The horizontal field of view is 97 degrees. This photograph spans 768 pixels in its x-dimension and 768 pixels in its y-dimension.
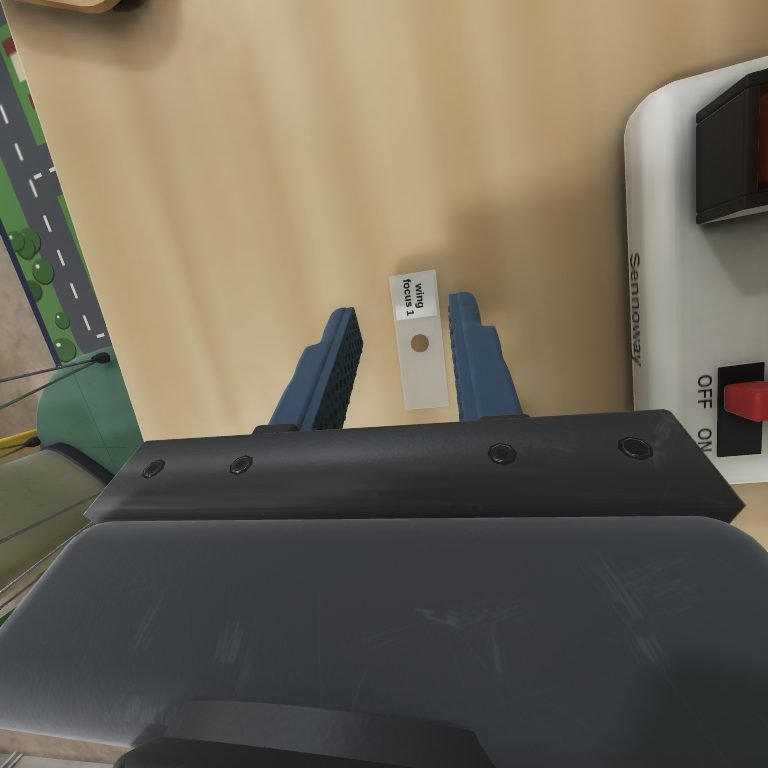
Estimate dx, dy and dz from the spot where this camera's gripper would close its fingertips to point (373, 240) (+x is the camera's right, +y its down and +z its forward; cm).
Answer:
(-1.4, -4.8, 3.0)

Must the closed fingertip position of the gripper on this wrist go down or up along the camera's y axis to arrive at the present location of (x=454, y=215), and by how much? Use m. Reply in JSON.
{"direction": "up", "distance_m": 0.057}

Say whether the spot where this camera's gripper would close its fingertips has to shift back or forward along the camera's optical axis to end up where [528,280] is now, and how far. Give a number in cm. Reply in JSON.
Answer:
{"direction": "forward", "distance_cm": 2.2}

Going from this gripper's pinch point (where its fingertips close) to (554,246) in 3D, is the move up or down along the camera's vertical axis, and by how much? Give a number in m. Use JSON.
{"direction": "up", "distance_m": 0.040}

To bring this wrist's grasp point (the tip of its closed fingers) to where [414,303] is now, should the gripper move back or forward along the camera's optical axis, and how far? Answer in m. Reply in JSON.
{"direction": "forward", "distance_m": 0.032}

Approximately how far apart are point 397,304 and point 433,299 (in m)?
0.020

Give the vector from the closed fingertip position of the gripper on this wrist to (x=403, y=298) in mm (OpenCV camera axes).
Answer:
(2, -18, 32)

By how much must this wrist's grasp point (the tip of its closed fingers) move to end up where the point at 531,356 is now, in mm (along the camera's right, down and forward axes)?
(70, 14, 29)

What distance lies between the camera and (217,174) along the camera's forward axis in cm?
18.5

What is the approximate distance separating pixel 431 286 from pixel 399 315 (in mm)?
23

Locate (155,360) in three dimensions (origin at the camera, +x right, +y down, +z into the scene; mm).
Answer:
(-147, -15, 217)

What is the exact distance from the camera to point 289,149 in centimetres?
17.7

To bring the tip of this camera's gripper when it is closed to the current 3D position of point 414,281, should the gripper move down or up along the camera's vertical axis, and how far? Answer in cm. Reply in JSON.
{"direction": "up", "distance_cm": 2.6}

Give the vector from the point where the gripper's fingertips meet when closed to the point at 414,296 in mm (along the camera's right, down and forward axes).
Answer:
(8, -19, 31)

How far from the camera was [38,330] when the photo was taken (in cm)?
114.1

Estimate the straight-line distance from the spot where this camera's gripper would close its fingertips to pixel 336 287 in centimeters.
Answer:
5.8

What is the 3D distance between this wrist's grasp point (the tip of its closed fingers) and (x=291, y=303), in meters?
0.078

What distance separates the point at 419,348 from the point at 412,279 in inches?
1.46

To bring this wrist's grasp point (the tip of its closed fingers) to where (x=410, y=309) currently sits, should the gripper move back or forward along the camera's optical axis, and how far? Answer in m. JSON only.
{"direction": "forward", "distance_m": 0.033}

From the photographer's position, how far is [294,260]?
0.189 metres
